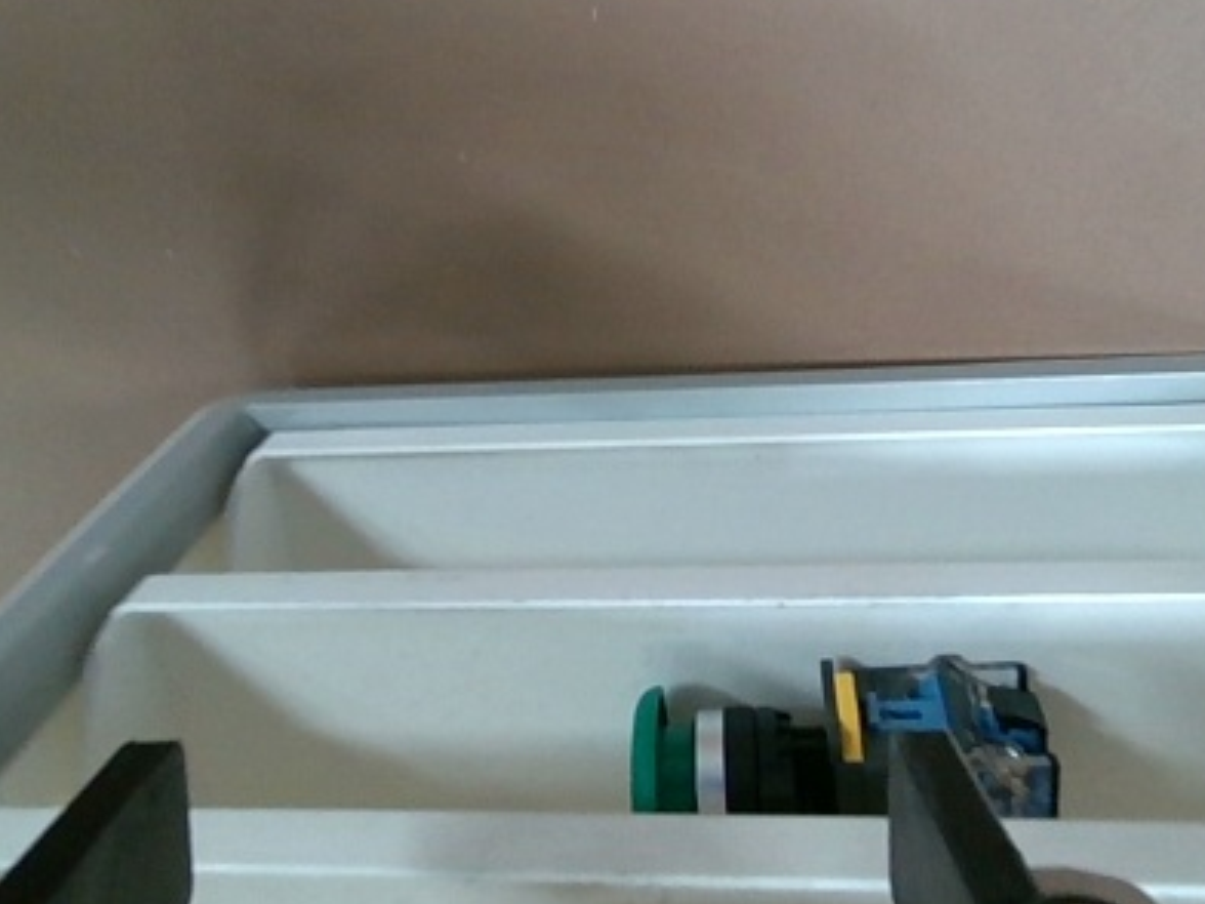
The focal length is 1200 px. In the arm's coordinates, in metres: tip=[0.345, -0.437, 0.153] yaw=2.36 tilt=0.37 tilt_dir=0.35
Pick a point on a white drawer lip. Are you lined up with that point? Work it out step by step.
White drawer lip: at (554, 865)
Spot straight below the gripper: (679, 299)
Gap right in the picture: about 0.000 m
Gap up in the picture: about -0.023 m
Picture right, in the arm's axes = (cos(yaw), sin(yaw)) = (cos(2.36), sin(2.36)) = (-0.710, 0.704)
Picture up, in the arm's axes = (-sin(yaw), cos(yaw)) = (-0.704, -0.710)
Move = gap right * picture right + gap up * picture up = 0.000 * (-0.710, 0.704) + (-0.023) * (-0.704, -0.710) = (0.016, 0.016) m
Target = tip + move = (0.345, -0.437) + (0.016, 0.016) = (0.361, -0.421) m
Length of the move = sqrt(0.016^2 + 0.016^2) = 0.023 m
Lined up (within 0.02 m)? 0.023 >= 0.02, so no
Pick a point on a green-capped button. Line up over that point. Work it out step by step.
Green-capped button: at (831, 742)
Spot straight below the gripper: (679, 299)
Gap right in the picture: about 0.041 m
Gap up in the picture: about -0.037 m
Picture right, in the arm's axes = (cos(yaw), sin(yaw)) = (cos(2.36), sin(2.36)) = (-0.710, 0.704)
Picture up, in the arm's axes = (-sin(yaw), cos(yaw)) = (-0.704, -0.710)
Move = gap right * picture right + gap up * picture up = 0.041 * (-0.710, 0.704) + (-0.037) * (-0.704, -0.710) = (-0.003, 0.055) m
Target = tip + move = (0.345, -0.437) + (-0.003, 0.055) = (0.342, -0.382) m
Length of the move = sqrt((-0.003)^2 + 0.055^2) = 0.055 m
Lined up to begin with (within 0.02 m)? 0.055 >= 0.02, so no
